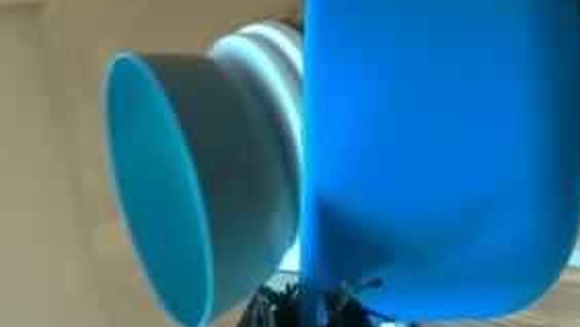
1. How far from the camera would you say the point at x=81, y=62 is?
Roughly 92.8 centimeters from the viewpoint.
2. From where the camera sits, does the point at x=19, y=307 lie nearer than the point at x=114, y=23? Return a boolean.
False
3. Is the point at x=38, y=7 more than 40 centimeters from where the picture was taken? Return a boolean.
True
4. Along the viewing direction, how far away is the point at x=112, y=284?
Roughly 106.3 centimeters from the viewpoint.
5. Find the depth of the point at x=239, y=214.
34.5 centimeters.
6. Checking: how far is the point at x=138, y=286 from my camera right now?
It's roughly 92.2 centimeters from the lens.
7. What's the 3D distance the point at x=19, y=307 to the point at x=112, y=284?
Somewhere around 14.5 centimeters.
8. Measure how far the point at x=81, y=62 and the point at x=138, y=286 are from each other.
Estimated: 31.5 centimeters.
